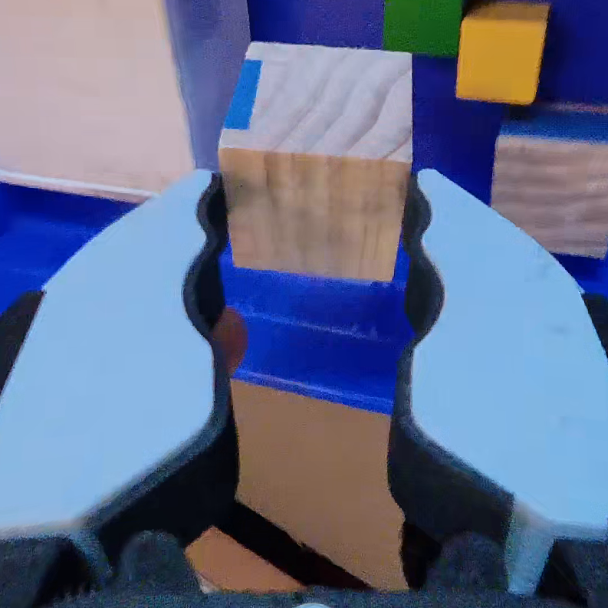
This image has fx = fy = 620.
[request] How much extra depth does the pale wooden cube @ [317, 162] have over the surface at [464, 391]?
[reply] 4.1 centimeters.
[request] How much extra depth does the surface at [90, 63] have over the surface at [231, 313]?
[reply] 4.1 centimeters.
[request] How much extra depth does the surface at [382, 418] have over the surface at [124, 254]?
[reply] 25.7 centimeters.
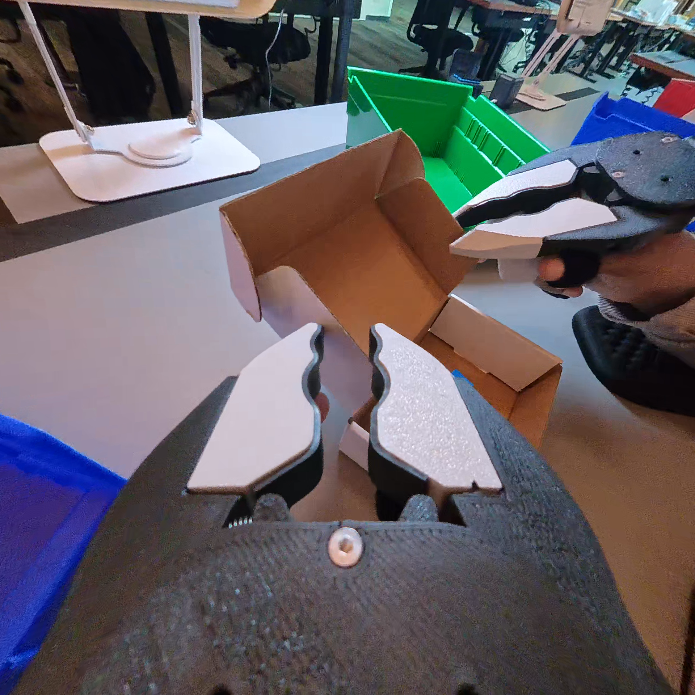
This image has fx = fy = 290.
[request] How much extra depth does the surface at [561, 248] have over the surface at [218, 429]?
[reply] 10.6 centimeters.
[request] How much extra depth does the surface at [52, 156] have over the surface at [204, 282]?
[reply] 5.9 centimeters.
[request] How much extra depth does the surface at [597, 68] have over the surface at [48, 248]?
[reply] 371.3 centimeters.
